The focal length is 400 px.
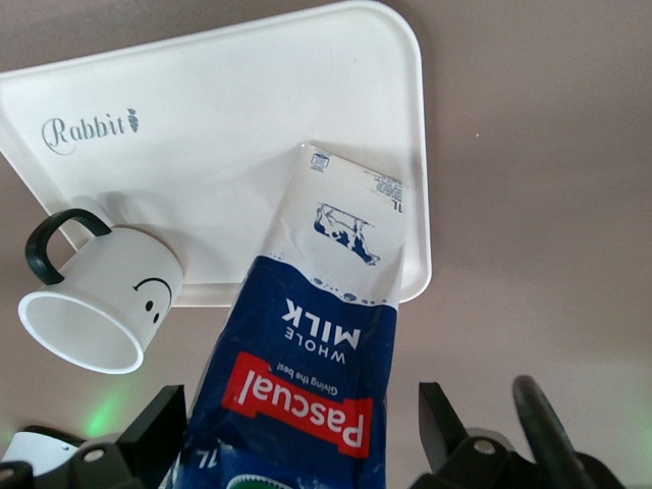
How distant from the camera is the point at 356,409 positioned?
14.7 centimetres

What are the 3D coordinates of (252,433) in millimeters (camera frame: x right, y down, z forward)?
(-25, 61, 127)

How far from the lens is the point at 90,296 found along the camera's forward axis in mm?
272

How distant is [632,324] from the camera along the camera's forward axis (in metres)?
0.317

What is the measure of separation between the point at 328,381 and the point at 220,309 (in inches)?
10.39

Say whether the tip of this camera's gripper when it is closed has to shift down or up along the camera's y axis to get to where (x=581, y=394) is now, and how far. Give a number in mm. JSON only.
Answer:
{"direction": "down", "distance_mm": 87}

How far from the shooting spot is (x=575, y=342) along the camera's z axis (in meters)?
0.342

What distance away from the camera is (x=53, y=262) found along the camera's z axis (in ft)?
1.236

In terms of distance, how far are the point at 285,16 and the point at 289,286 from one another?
150 mm

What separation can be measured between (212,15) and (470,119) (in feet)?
0.531

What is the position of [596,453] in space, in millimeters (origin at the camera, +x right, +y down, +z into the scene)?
(310, 240, 451)

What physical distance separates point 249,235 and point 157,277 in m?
0.082

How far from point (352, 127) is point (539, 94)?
0.354 feet

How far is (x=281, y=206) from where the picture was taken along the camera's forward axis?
0.692 ft

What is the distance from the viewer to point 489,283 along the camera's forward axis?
31.5cm

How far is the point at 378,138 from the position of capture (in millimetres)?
249

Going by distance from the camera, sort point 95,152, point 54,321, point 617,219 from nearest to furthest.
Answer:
point 617,219, point 95,152, point 54,321

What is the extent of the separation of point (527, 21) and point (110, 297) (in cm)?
30.9

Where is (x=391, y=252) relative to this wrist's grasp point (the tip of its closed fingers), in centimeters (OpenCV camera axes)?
(4.5, -5.7, 4.8)

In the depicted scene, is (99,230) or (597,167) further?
(99,230)

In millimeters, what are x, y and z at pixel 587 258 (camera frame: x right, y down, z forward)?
(189, 9, 285)

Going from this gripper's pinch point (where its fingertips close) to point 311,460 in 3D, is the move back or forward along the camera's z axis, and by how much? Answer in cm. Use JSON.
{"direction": "back", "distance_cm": 3.5}

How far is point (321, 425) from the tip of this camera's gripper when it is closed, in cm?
2.7

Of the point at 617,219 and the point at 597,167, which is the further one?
the point at 617,219

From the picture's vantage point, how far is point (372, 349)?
0.167 m

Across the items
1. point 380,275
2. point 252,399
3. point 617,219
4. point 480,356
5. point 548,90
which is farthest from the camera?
point 480,356

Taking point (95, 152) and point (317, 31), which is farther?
point (95, 152)
